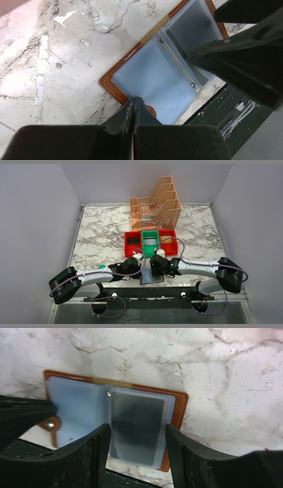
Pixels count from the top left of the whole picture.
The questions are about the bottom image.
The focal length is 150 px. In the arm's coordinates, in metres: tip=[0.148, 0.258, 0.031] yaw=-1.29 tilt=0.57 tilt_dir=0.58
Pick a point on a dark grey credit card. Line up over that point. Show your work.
Dark grey credit card: at (136, 423)
Going straight down, the gripper lands at: (139, 423)
Offset right in the picture ~ -0.002 m
Offset up in the picture ~ 0.001 m
Picture right, in the arm's axes = (cos(yaw), sin(yaw)) = (cos(-1.29), sin(-1.29)) = (0.277, -0.961)
Picture up, in the arm's axes = (-sin(yaw), cos(yaw)) = (0.961, 0.277)
Move = offset right * picture right + offset up * picture up = -0.002 * (0.277, -0.961) + 0.001 * (0.961, 0.277) = (0.000, 0.002) m
Goal = tip + move = (0.148, 0.258) + (0.000, 0.002) = (0.148, 0.260) m
Length of the move = sqrt(0.000**2 + 0.002**2) = 0.002 m
Lined up before moving (within 0.02 m)? 0.002 < 0.02, so yes
